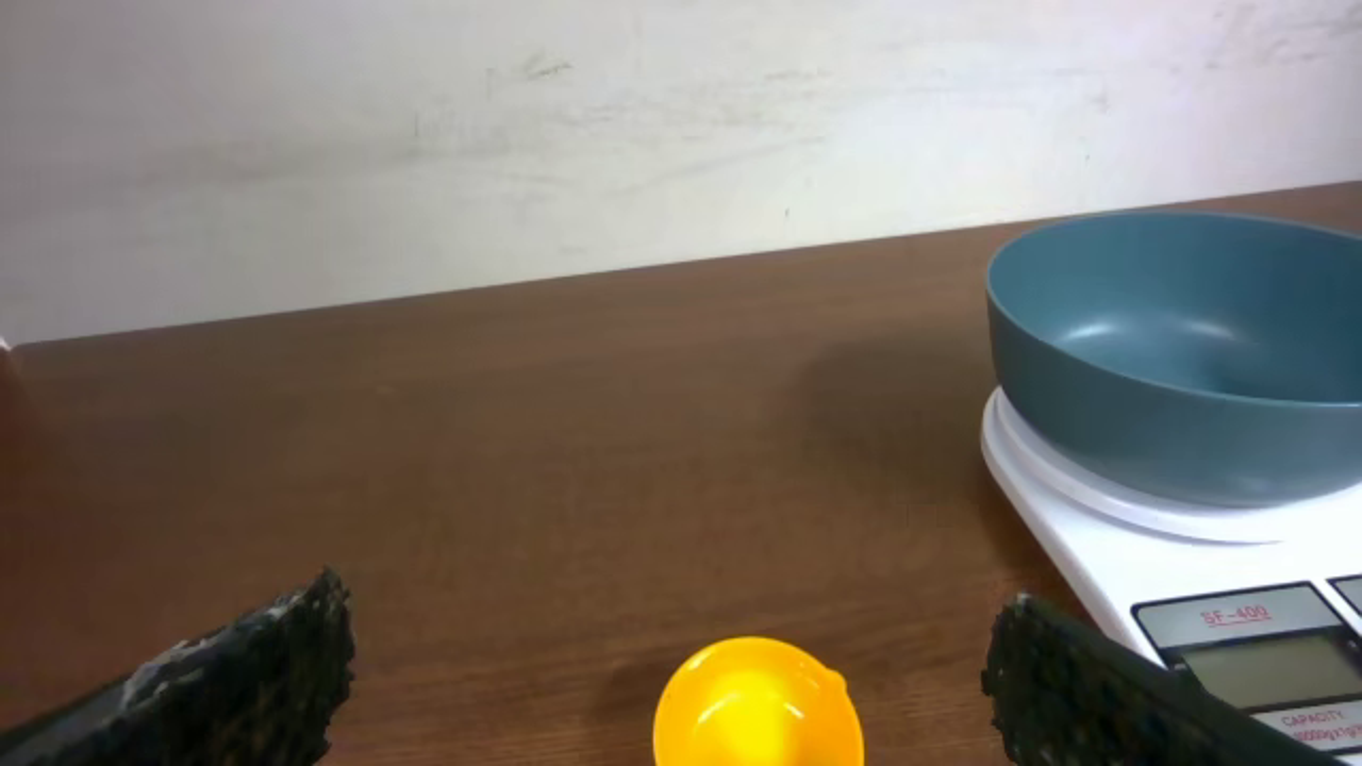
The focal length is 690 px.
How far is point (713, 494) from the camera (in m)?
0.354
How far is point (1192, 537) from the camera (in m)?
0.265
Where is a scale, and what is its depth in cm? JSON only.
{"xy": [1218, 586], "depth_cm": 25.2}
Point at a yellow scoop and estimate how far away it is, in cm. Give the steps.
Position in the image: (754, 709)
Edge pixels: (660, 701), (850, 701)
Apparent size = 850 − 660 = 190 px
Real size ≈ 6.1 cm
Distance = focal length × real size ÷ apparent size = 690 × 6.1 ÷ 190 = 22.2 cm
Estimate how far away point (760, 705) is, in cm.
23.5
